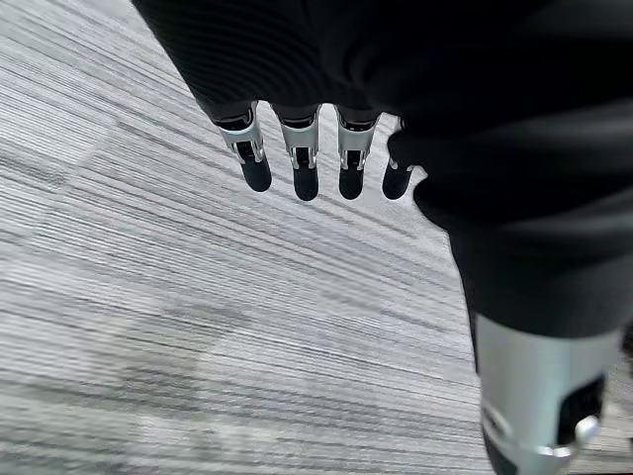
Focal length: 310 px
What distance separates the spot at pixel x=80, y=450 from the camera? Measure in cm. 20.7 cm.
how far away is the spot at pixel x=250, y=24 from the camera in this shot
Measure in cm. 6.5 cm.
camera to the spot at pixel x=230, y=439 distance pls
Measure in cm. 25.7 cm.
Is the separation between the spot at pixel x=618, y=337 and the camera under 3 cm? No.
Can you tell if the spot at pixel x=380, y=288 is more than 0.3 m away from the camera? Yes.
